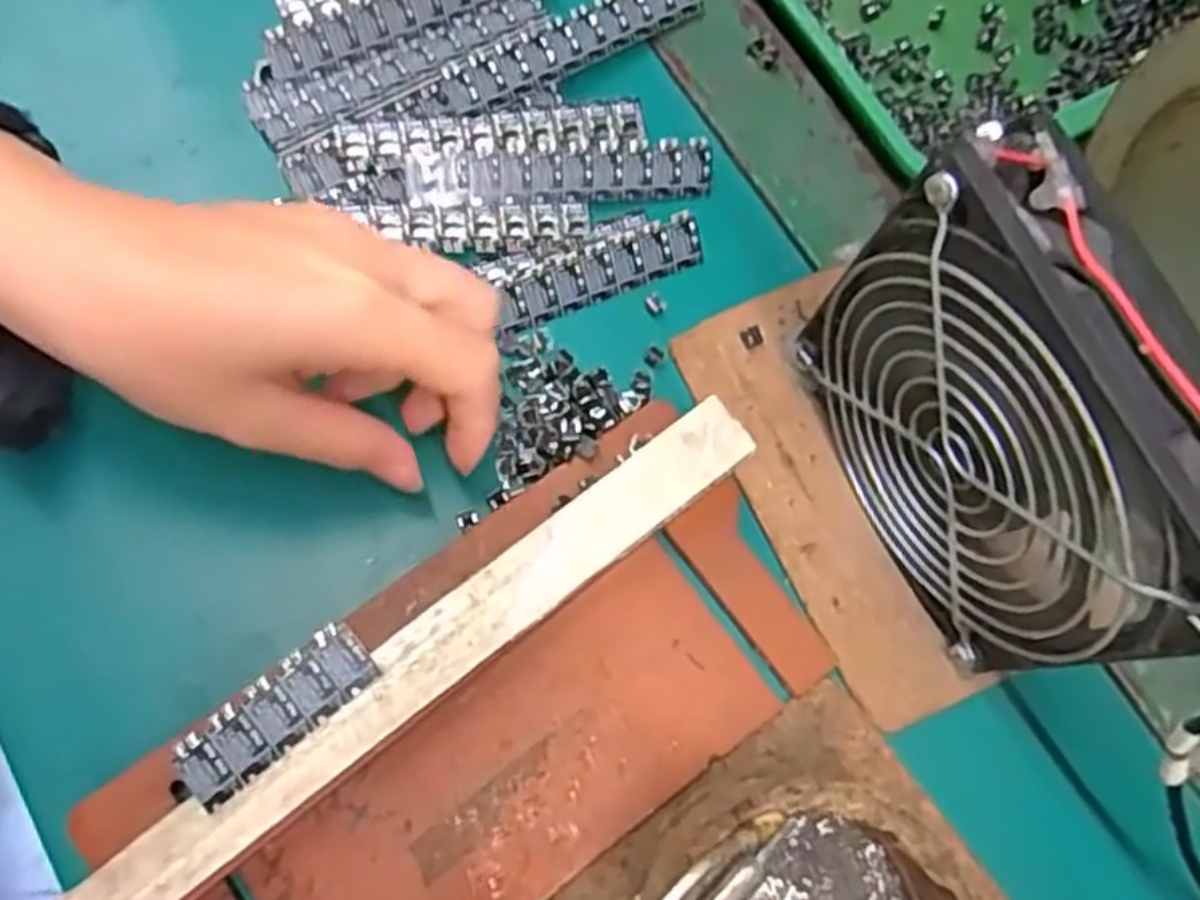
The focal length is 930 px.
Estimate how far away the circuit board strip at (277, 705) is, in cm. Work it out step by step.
Edge pixels: (174, 792), (362, 644)
True size: about 6.2 cm
Size in pixels = sqrt((362 - 174)^2 + (792 - 644)^2) = 239 px
Depth = focal length * true size / size in pixels = 930 * 6.2 / 239 = 24.1 cm
